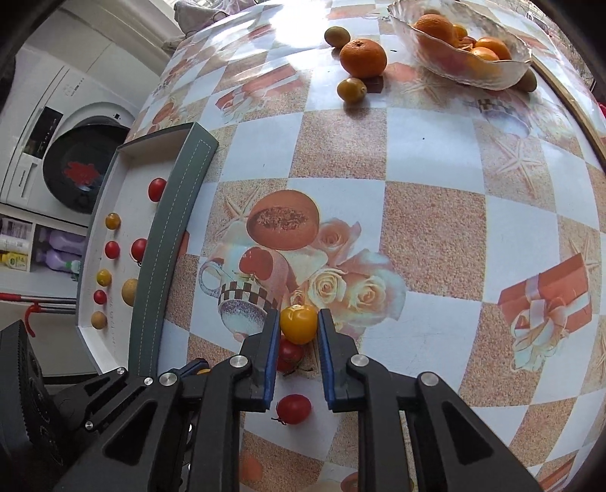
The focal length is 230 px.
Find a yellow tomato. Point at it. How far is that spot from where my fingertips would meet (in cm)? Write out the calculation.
Where the fingertips would meet: pixel (299, 322), depth ≈ 12.9 cm
Yellow tomato: pixel (297, 320), depth ≈ 11.3 cm
Ahead = object depth − fingertip depth = 11.3 − 12.9 = -1.6 cm
Right of the fingertips ≈ -0.1 cm
Down from the fingertips ≈ -0.6 cm
Distance = √(ahead² + right² + down²) = √((-1.6)² + (-0.1)² + (-0.6)²) = 1.7 cm
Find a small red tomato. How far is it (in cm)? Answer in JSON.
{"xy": [156, 187], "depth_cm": 18.8}
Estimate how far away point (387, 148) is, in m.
0.131
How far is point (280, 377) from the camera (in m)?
0.136
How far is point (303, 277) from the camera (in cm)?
14.0
